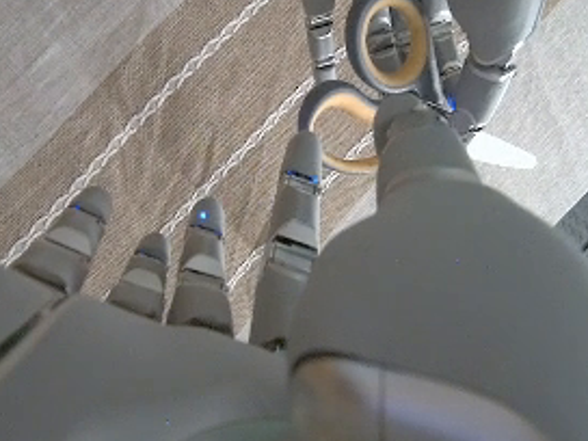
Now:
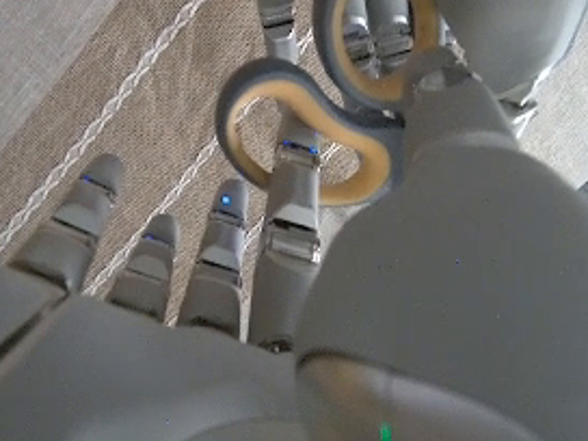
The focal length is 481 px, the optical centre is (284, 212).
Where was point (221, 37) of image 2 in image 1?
[185, 125]
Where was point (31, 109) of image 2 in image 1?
[1, 183]
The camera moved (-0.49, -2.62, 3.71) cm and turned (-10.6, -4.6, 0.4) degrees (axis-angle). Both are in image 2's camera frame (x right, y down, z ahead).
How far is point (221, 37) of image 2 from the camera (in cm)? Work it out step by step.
In image 1: (185, 125)
Lens distortion: small, but non-square pixels can throw off triangulation
Estimated depth ≈ 51.4 cm
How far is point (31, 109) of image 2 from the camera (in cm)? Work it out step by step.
In image 1: (1, 183)
Lens distortion: small, but non-square pixels can throw off triangulation
Estimated depth ≈ 48.9 cm
